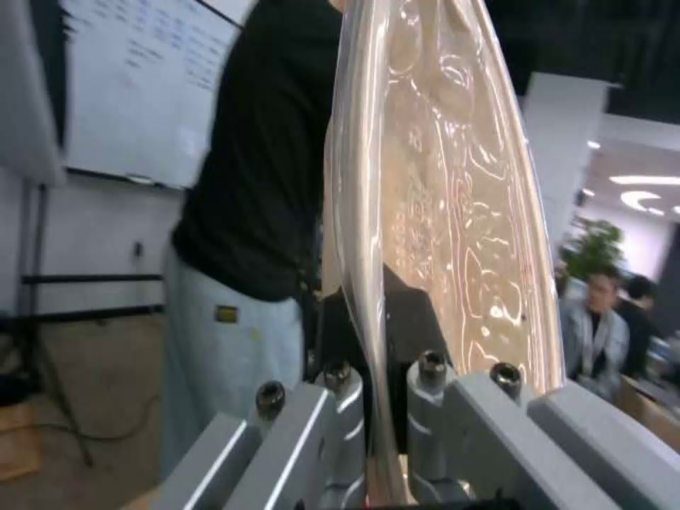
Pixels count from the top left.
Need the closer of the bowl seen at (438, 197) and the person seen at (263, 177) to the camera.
the bowl

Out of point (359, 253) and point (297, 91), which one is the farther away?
point (297, 91)

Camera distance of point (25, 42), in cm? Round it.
89 cm

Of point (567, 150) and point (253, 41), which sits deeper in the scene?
point (567, 150)

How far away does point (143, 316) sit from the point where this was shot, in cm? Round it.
237 cm

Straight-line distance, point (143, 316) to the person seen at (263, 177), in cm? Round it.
207 cm

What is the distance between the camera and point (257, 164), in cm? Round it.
73 cm

